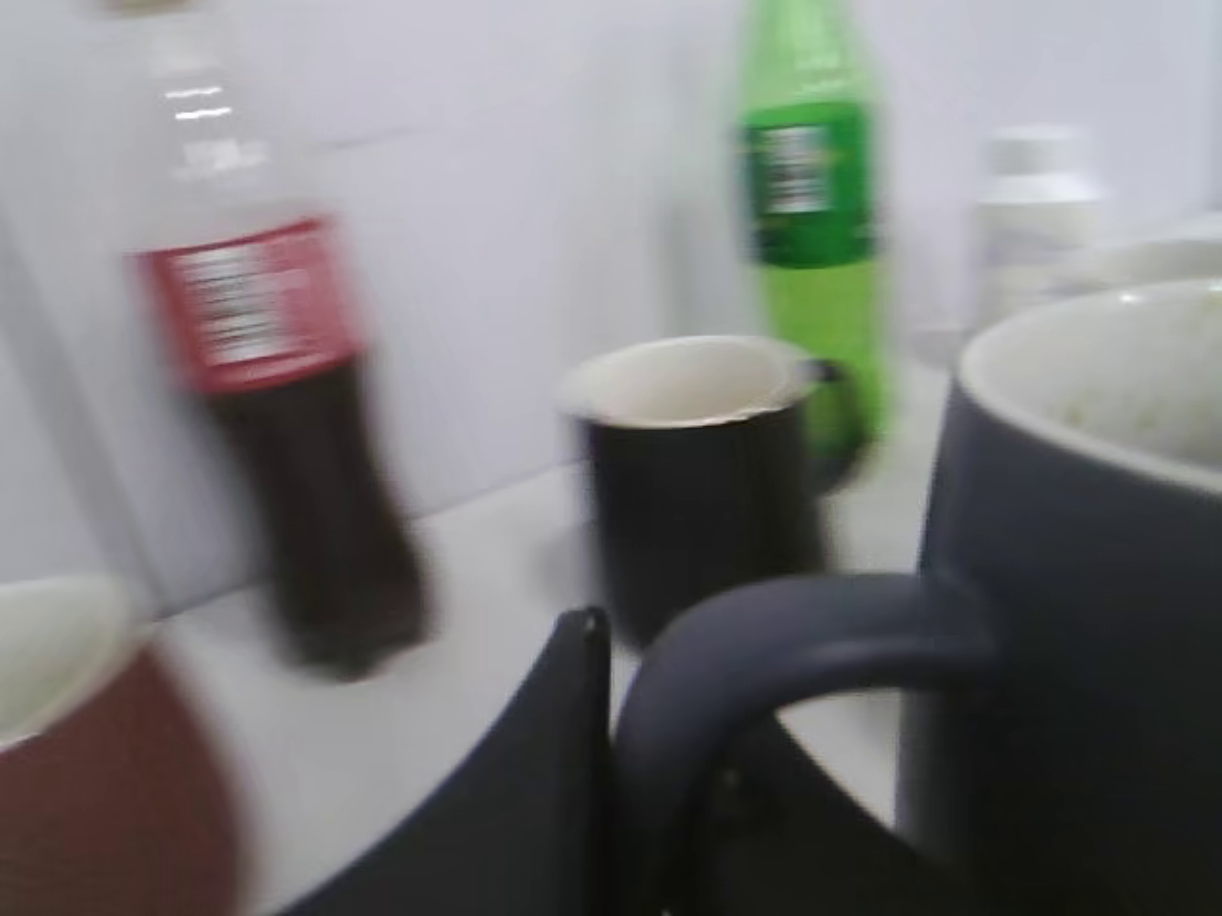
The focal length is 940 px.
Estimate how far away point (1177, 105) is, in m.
0.700
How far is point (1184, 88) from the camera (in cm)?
70.1
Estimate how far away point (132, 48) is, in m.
0.273
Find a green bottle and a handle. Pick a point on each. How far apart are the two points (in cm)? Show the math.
Green bottle: pixel (808, 138), depth ≈ 38.2 cm
Handle: pixel (850, 434), depth ≈ 36.8 cm
Offset in the image plane ≈ 12.0 cm
Depth offset = 38.2 - 36.8 = 1.4 cm
Distance = √(offset in the image plane² + depth offset²) = √(12.0² + 1.4²) = 12.1 cm
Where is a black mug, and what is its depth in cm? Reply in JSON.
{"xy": [707, 478], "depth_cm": 28.8}
